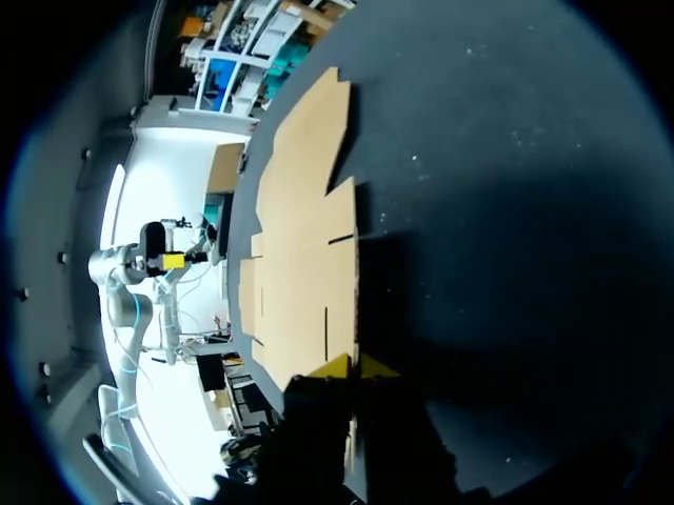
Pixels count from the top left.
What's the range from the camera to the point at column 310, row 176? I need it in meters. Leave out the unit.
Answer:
0.192
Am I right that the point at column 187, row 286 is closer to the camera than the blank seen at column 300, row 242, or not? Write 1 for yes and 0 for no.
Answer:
0
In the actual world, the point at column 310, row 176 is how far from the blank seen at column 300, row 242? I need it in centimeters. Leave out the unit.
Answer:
6.4
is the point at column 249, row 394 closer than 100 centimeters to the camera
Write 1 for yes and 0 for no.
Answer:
0
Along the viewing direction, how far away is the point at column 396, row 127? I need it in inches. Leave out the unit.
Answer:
4.6
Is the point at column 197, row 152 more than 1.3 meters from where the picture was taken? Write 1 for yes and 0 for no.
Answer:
1
